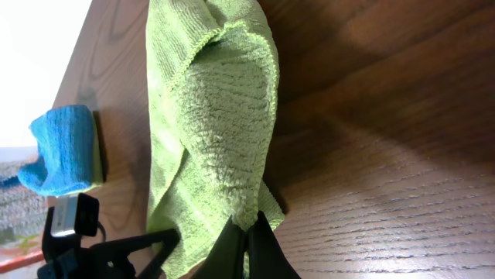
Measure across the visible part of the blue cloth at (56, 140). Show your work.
True size ≈ 13.8 cm
Opposite edges: (54, 194), (58, 108)
Size in pixels = √((58 − 54)² + (194 − 108)²) = 86 px
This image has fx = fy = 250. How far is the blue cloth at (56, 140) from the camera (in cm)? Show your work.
Depth = focal length × true size ÷ size in pixels = 250 × 13.8 ÷ 86 = 40.1 cm
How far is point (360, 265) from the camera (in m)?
0.14
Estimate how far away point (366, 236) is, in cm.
13.5
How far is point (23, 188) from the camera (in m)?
0.97
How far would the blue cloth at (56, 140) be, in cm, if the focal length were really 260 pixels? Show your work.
Depth = focal length × true size ÷ size in pixels = 260 × 13.8 ÷ 86 = 41.7 cm
